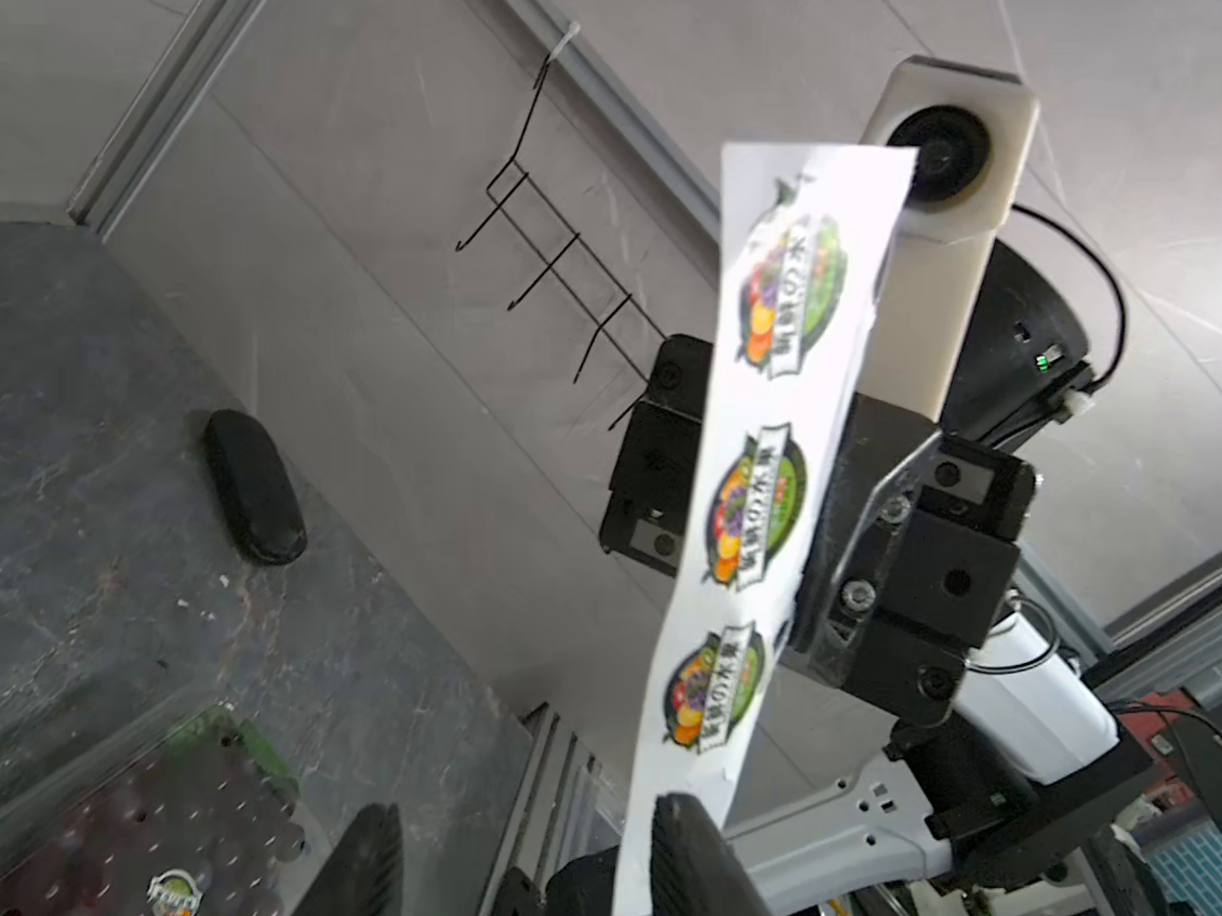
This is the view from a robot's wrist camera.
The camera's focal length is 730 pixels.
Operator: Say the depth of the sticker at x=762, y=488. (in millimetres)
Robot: The camera is 95mm from the sticker at x=762, y=488.
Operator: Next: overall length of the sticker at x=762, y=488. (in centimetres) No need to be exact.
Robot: About 2cm, I think.
